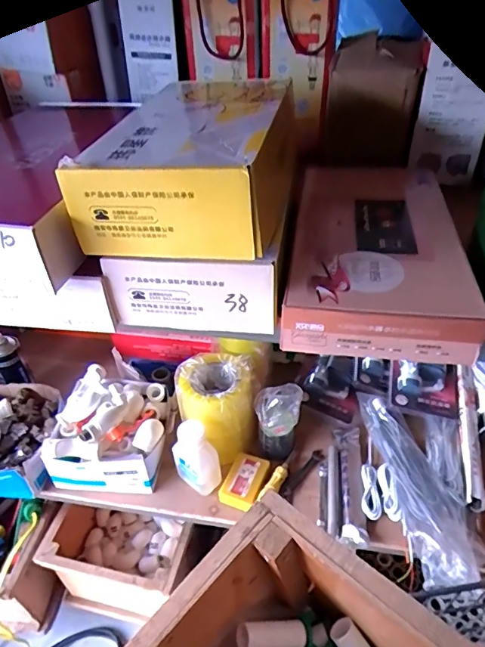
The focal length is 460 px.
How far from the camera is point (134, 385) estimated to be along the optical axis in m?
0.932

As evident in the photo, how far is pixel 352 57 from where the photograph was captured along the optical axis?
2.265ft

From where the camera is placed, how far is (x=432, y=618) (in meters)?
0.299

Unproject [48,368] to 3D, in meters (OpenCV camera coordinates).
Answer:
(-0.470, 0.109, 1.128)

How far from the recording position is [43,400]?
0.973 meters

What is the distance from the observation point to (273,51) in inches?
28.88

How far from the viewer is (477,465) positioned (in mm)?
848

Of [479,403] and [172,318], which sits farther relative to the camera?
[479,403]

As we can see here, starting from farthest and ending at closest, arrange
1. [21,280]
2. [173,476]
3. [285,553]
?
1. [173,476]
2. [21,280]
3. [285,553]

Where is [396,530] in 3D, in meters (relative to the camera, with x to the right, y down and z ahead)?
(0.267, 0.359, 0.807)

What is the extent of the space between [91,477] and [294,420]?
382 millimetres

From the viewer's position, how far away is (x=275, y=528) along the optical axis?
36.4 cm

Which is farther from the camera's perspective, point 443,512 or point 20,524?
point 20,524

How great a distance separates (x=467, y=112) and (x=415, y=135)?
0.074 metres

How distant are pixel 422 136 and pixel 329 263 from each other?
1.219 ft

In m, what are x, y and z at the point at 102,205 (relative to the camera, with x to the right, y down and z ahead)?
(-0.122, -0.103, 0.403)

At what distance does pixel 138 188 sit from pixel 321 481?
2.205 feet

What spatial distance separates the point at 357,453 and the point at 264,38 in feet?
2.441

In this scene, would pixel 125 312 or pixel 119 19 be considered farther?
pixel 119 19

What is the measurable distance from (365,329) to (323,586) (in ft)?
0.710

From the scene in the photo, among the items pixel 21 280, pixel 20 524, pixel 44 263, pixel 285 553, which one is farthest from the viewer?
pixel 20 524

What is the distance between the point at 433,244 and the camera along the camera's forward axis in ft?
1.649

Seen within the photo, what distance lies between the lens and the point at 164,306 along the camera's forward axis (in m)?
0.471
